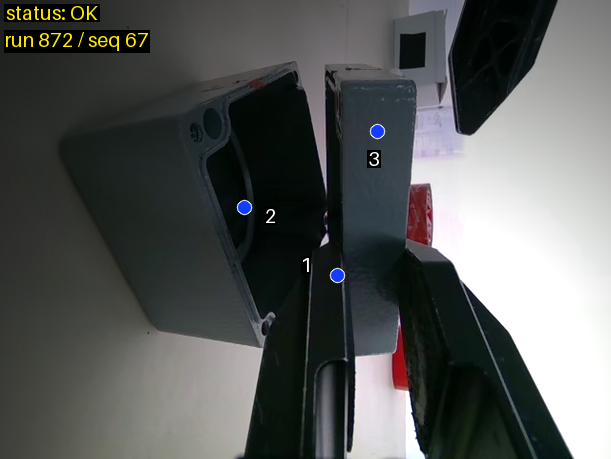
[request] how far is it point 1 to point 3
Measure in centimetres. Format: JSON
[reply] {"answer_cm": 3.1}
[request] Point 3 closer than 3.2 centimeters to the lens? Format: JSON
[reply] {"answer": false}
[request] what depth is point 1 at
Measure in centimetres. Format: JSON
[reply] {"answer_cm": 7.5}
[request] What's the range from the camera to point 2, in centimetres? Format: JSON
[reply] {"answer_cm": 17.6}
